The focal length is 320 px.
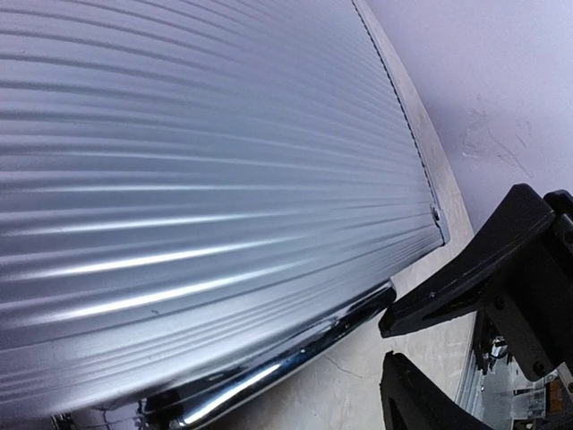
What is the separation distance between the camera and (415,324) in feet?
0.32

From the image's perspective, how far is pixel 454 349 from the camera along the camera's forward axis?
0.972 ft

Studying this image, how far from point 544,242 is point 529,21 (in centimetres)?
56.3

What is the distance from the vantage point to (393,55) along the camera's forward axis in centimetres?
47.8

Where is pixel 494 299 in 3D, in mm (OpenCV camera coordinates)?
(100, 41, 127)

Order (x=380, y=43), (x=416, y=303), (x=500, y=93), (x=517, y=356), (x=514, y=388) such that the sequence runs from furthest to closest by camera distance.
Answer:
1. (x=514, y=388)
2. (x=500, y=93)
3. (x=380, y=43)
4. (x=517, y=356)
5. (x=416, y=303)

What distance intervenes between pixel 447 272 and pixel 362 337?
99mm

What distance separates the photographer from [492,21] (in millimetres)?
418

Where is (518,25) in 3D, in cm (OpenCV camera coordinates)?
(42.0, -34.5, 39.1)

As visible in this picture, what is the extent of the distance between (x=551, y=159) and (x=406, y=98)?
0.33 metres

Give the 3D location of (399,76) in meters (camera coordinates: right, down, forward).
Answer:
(0.176, -0.218, 0.443)

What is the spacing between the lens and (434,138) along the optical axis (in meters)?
0.48

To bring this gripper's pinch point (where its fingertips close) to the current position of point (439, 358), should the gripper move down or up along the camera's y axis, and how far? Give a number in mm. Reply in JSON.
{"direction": "down", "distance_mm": 85}

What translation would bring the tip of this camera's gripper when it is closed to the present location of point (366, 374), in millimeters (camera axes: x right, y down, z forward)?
(45, 43, 72)

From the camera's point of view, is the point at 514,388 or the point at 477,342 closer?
the point at 477,342

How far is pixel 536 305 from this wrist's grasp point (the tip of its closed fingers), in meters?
0.11

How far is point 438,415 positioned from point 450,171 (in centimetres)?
53.3

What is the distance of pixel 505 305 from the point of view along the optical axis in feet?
0.40

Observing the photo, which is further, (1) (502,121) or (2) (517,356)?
(1) (502,121)

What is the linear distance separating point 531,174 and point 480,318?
30.8cm

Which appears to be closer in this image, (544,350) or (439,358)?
(544,350)

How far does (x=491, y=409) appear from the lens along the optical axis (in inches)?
15.14

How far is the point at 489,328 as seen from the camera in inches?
15.31

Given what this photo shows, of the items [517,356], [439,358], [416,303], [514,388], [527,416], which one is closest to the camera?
[416,303]

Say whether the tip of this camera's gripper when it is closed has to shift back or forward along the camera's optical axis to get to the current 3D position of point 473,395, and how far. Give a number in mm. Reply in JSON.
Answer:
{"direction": "forward", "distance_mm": 221}

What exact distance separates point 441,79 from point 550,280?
1.789 feet

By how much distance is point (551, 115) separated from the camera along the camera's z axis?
0.41 metres
